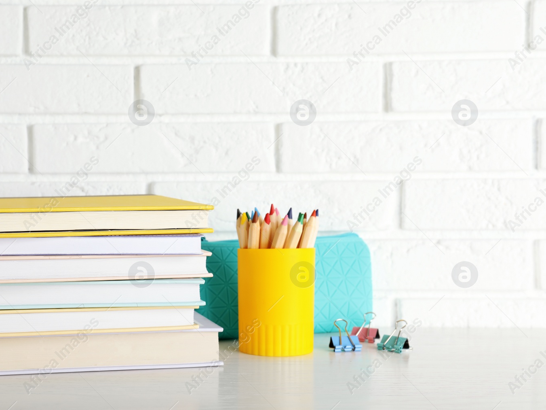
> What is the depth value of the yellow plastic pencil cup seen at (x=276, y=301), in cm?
81.3
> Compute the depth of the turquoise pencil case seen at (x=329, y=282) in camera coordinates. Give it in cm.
92.9
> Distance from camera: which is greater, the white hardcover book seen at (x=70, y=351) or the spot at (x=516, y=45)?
spot at (x=516, y=45)
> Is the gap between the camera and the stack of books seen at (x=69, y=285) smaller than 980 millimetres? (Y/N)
Y
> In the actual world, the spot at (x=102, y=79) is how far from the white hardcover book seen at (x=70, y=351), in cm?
33.0
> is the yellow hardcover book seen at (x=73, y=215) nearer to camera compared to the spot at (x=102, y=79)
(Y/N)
Y
